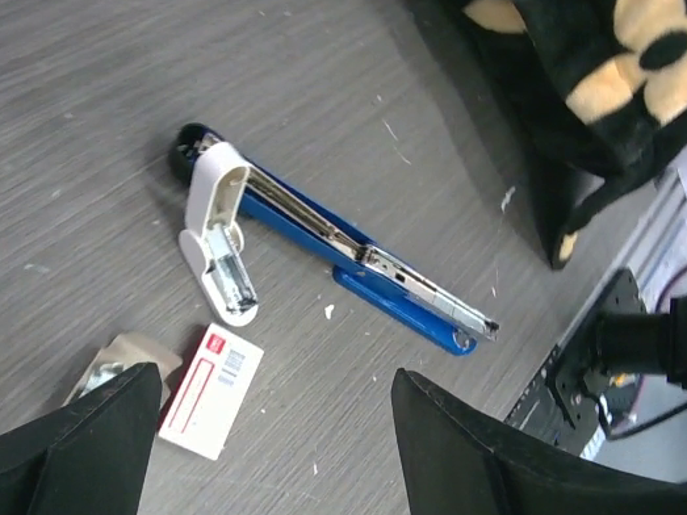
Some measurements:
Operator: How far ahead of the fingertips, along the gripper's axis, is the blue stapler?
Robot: 158 mm.
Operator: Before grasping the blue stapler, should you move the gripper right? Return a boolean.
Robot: True
